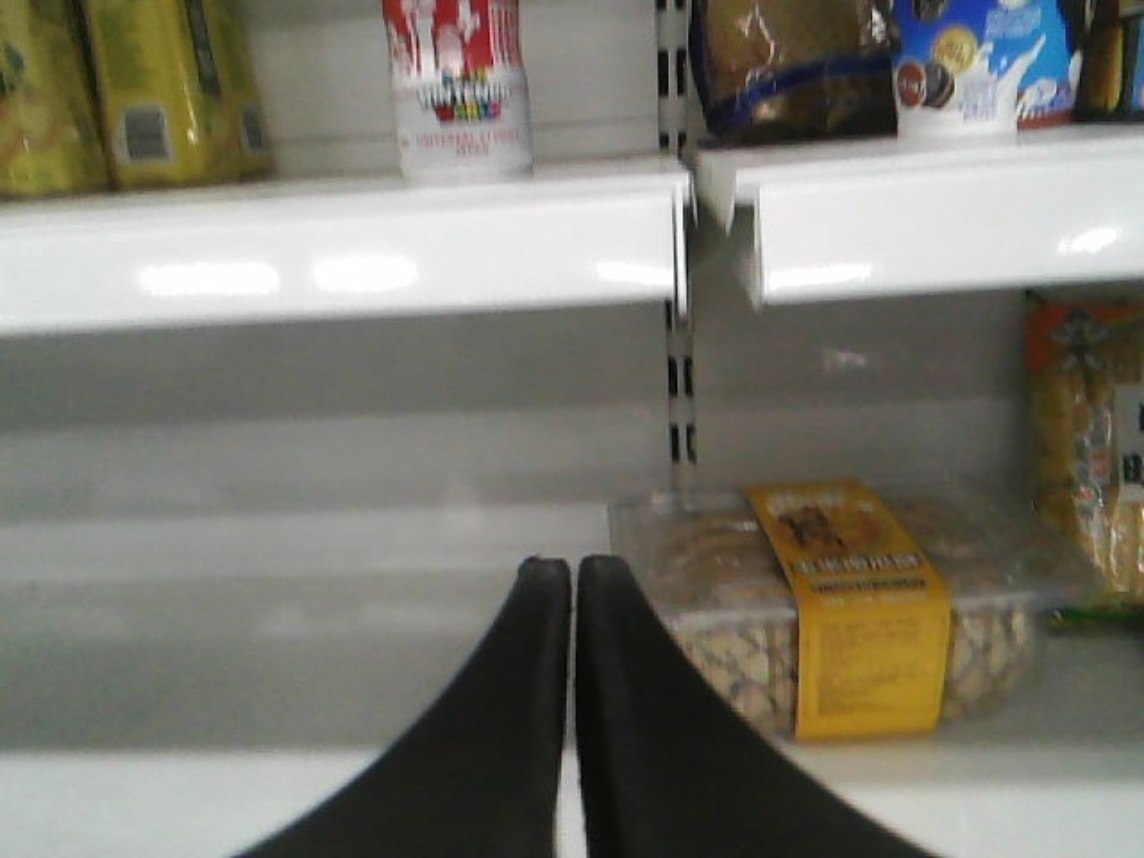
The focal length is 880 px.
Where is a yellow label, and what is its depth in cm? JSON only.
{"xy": [871, 597], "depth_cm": 42.7}
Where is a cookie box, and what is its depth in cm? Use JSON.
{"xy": [698, 549], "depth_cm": 50.1}
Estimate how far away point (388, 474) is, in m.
0.674
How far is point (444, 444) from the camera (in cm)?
66.2
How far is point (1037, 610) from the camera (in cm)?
43.8
